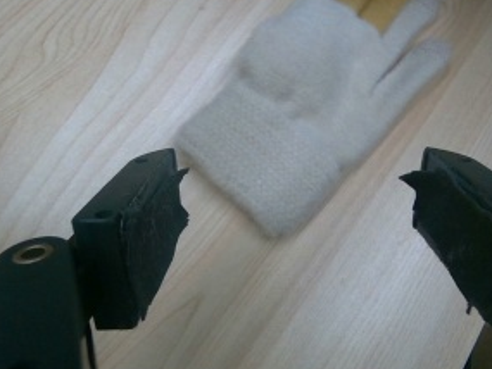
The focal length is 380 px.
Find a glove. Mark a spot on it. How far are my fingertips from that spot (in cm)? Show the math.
Where the fingertips would meet: at (291, 164), depth: about 10.8 cm
Glove: at (313, 99), depth: about 20.1 cm
Forward = object depth - fingertip depth = 20.1 - 10.8 = 9.3 cm
Right of the fingertips: about 1.6 cm
Down from the fingertips: about -3.9 cm
Straight-line distance = sqrt(forward^2 + right^2 + down^2) = sqrt(9.3^2 + 1.6^2 + (-3.9)^2) = 10.2 cm
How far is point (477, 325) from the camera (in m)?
0.193
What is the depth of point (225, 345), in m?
0.175
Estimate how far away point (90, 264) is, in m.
0.072
